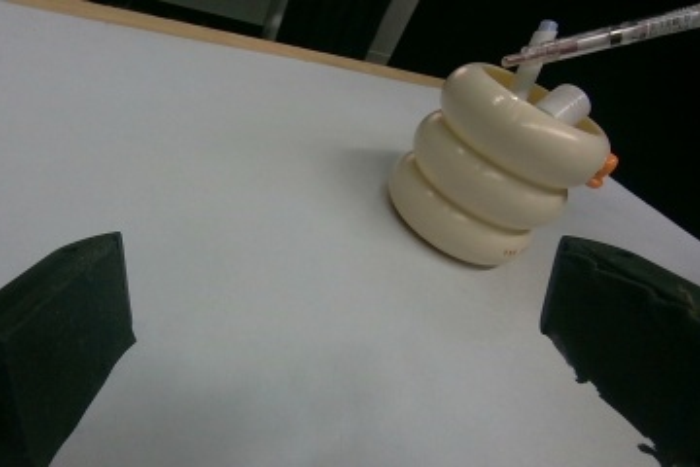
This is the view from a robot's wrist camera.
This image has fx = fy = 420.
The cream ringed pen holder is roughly 9.7cm across.
